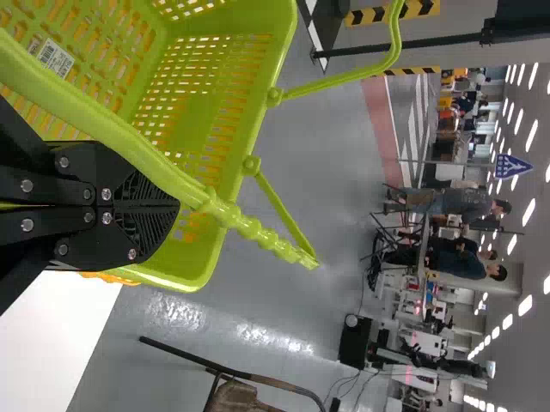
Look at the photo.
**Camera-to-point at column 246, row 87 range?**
Approximately 0.37 meters

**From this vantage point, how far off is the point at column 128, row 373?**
Approximately 1.35 meters

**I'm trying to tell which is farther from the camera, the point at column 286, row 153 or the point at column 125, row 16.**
The point at column 286, row 153

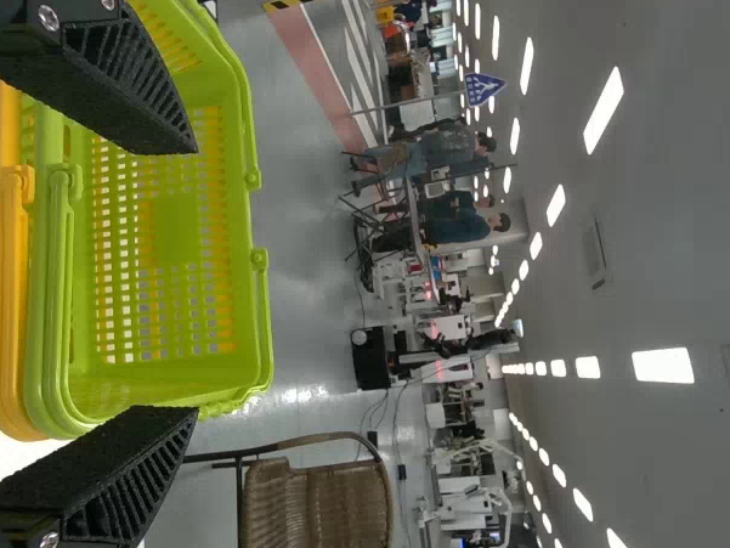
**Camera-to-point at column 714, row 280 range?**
Approximately 3.06 meters

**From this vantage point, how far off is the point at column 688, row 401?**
Approximately 3.63 meters

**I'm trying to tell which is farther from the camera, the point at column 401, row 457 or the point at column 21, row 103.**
The point at column 401, row 457

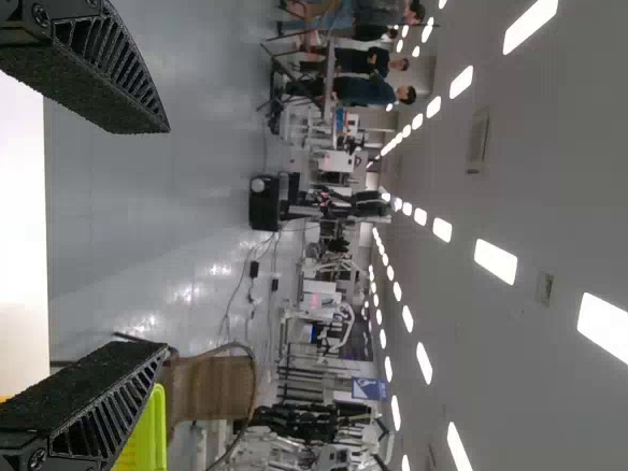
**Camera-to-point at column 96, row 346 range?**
Approximately 1.93 meters

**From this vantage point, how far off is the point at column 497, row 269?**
Approximately 4.31 meters

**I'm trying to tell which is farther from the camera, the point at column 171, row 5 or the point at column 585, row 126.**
The point at column 585, row 126

